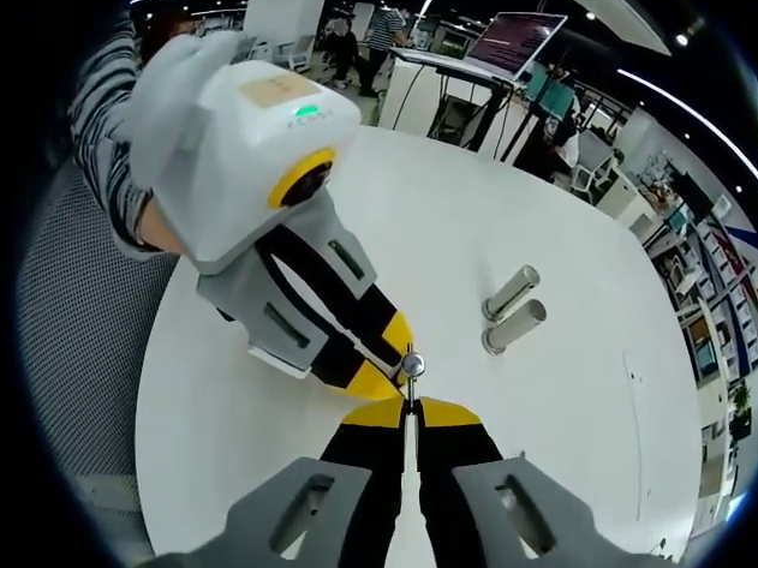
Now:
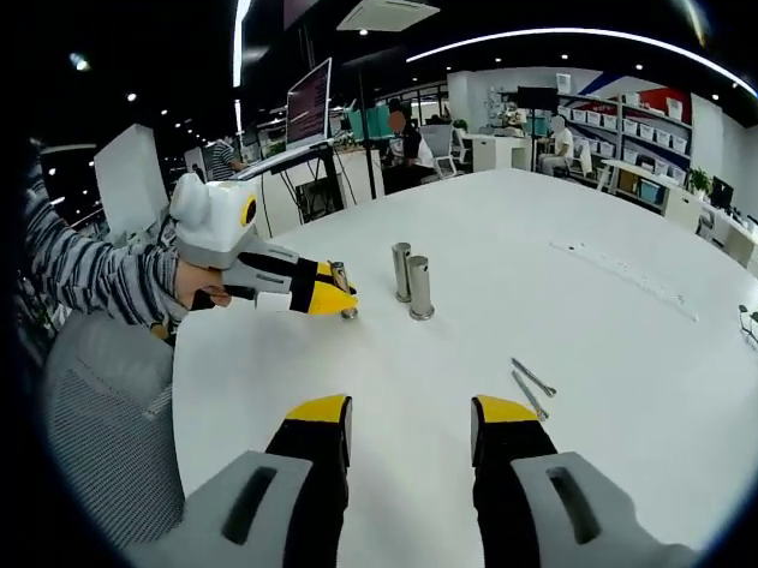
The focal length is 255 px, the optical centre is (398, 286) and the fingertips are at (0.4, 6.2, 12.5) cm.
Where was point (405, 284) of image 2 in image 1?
[502, 303]
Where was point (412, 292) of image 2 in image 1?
[503, 320]
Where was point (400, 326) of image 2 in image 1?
[468, 340]
